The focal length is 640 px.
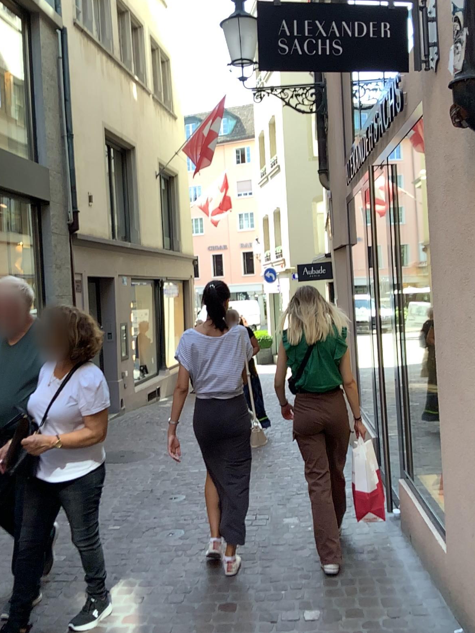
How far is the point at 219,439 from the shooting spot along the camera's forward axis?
3.79m

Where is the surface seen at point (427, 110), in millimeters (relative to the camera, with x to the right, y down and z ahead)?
(914, -992, 3025)

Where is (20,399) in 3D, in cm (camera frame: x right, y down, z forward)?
(-115, 44, 346)

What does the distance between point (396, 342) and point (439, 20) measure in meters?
2.62

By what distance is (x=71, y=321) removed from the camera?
119 inches

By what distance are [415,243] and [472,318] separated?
1.82 m

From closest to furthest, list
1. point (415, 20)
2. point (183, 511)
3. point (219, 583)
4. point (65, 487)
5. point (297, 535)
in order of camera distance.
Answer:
1. point (415, 20)
2. point (65, 487)
3. point (219, 583)
4. point (297, 535)
5. point (183, 511)

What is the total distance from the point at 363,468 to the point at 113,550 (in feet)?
5.72

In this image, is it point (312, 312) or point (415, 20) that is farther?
point (312, 312)

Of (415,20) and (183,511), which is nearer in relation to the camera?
(415,20)

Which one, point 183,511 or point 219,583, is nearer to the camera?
point 219,583

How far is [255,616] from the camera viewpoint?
3143mm

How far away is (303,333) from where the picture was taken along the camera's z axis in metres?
3.75

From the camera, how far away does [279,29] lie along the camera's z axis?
2.64 metres

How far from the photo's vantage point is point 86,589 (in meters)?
3.43

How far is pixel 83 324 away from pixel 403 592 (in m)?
2.08

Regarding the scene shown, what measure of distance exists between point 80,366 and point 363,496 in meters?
1.82

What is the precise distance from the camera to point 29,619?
3.21 m

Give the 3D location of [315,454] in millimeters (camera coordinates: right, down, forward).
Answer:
(448, 787, 3693)

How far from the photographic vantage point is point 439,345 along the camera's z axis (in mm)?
3019

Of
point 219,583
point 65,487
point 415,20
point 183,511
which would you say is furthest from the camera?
point 183,511

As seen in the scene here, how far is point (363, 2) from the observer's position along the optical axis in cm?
272

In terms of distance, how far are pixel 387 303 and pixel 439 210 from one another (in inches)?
65.6
